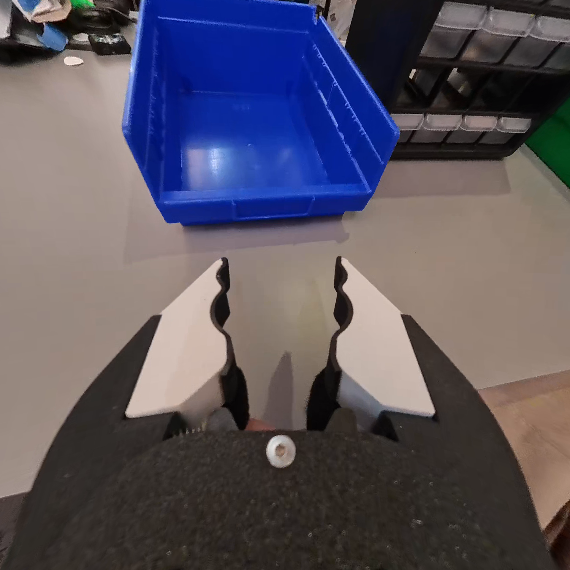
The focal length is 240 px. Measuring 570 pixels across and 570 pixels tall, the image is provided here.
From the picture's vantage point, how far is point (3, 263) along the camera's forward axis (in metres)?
0.21

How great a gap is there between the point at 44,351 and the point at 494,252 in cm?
46.7

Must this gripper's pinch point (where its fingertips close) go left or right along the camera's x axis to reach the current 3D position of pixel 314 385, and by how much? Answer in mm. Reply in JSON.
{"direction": "right", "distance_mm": 25}

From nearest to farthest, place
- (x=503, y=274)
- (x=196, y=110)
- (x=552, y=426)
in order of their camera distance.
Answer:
(x=552, y=426) → (x=503, y=274) → (x=196, y=110)

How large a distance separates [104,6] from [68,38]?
0.283 ft

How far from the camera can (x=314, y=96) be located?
33.2 cm

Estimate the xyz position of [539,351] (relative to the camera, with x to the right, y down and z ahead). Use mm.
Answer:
(255, 66, 239)

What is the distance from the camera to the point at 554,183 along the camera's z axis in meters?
0.38

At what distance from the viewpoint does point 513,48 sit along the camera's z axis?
0.26 metres

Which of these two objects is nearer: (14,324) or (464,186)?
(14,324)

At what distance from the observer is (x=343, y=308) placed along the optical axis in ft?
0.34

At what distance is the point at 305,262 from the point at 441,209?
21.3 cm

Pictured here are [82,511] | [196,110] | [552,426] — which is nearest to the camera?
[82,511]

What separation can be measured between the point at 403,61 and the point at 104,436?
36.6 centimetres

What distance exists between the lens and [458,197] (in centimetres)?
33.6

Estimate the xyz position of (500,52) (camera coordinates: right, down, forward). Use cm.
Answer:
(23.8, -25.7, 26.4)

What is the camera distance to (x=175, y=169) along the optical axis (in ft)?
0.86

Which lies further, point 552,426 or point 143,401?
point 552,426

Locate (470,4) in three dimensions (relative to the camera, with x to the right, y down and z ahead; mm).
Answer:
(173, -261, 223)

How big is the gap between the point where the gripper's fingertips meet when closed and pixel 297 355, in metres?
0.09

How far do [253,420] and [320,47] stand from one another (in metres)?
0.43

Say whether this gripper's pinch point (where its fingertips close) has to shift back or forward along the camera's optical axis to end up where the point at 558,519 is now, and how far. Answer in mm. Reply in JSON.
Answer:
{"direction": "forward", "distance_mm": 27}

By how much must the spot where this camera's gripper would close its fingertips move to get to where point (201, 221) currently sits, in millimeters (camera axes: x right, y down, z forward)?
(-83, -49, 84)

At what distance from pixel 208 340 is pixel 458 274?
29.6cm

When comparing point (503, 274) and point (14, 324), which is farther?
point (503, 274)

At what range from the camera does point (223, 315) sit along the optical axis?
10.5cm

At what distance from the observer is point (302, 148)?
340 mm
